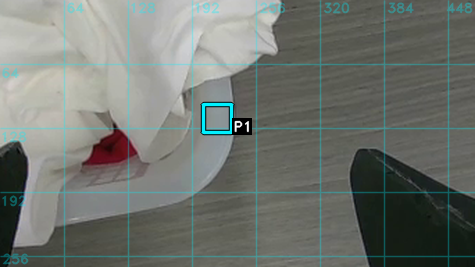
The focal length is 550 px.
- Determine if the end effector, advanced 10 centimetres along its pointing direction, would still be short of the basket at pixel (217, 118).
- No.
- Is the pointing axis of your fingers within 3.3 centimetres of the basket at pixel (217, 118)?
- No.
